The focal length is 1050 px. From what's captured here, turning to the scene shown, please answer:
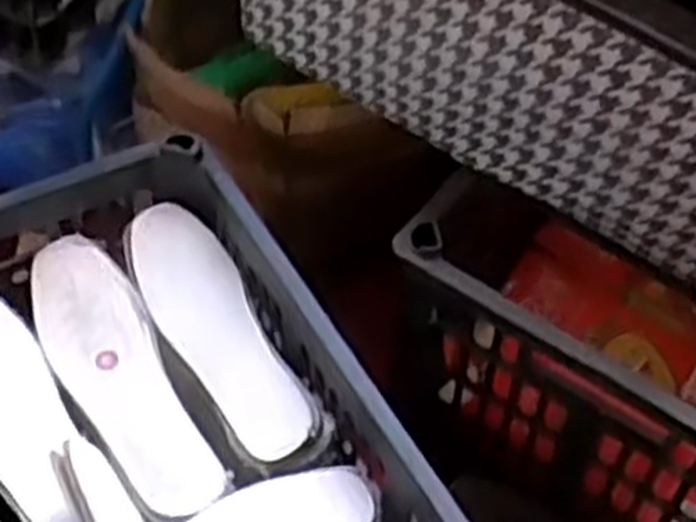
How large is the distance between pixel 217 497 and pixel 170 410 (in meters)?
0.076

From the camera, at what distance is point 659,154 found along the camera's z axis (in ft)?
2.107

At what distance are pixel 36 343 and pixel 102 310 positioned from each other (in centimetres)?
4.9

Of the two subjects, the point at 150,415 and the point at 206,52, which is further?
the point at 206,52

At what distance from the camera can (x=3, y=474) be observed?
0.676 meters

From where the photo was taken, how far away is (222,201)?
2.500 ft

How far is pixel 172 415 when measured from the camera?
0.710 metres

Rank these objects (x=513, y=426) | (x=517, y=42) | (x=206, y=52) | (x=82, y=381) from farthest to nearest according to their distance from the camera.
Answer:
1. (x=206, y=52)
2. (x=513, y=426)
3. (x=82, y=381)
4. (x=517, y=42)

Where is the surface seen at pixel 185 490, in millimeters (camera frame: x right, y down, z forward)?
(-104, 147, 671)

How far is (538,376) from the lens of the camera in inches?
29.17

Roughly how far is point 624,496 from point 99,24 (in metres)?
0.550

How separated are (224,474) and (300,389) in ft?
0.245

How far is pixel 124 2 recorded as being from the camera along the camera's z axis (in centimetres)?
87.1

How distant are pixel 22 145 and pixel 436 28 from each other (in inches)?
17.09

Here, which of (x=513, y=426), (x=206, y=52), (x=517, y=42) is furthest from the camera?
(x=206, y=52)

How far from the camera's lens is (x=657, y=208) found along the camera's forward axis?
0.676m

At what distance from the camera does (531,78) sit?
2.158ft

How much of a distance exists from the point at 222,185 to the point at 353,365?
18.5 centimetres

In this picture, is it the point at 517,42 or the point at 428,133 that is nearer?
the point at 517,42

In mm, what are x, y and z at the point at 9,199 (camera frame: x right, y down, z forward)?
(-241, -44, 760)

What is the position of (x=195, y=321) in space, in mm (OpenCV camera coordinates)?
(-108, 43, 749)

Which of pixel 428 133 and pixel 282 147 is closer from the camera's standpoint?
pixel 428 133

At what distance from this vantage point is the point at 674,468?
711 millimetres
